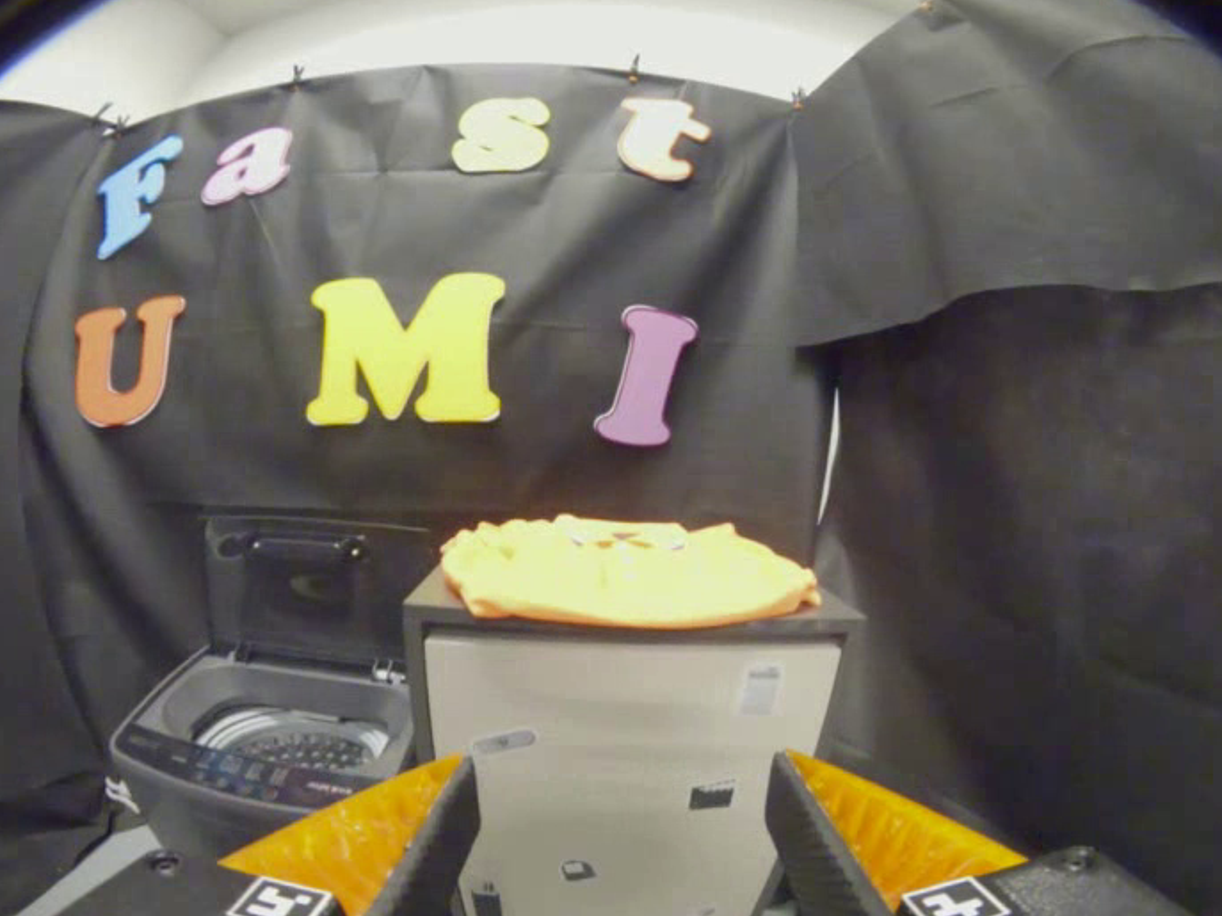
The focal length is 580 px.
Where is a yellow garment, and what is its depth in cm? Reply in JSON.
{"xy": [571, 570], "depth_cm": 47.2}
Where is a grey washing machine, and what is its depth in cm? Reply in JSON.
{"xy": [264, 733], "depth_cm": 65.7}
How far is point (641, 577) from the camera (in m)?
0.479
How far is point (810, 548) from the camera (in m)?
1.044
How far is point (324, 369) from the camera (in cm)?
89.6
